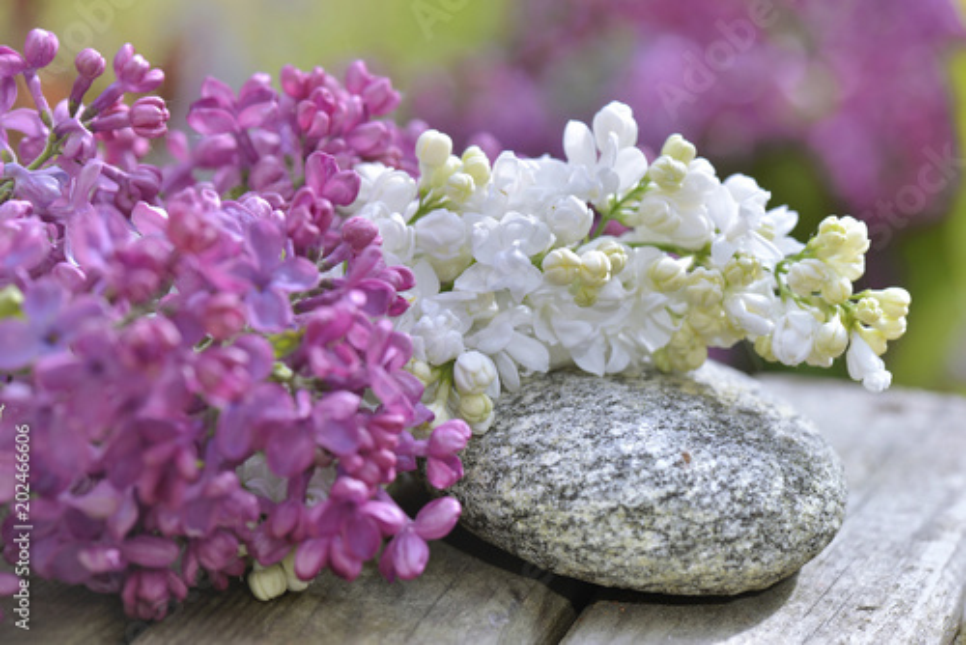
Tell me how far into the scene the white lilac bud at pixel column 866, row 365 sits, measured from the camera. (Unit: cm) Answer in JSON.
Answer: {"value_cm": 31.6}
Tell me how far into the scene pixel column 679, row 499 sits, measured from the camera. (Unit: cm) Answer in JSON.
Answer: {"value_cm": 30.6}
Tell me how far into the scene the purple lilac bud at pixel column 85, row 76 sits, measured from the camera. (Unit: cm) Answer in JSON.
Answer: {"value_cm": 31.1}
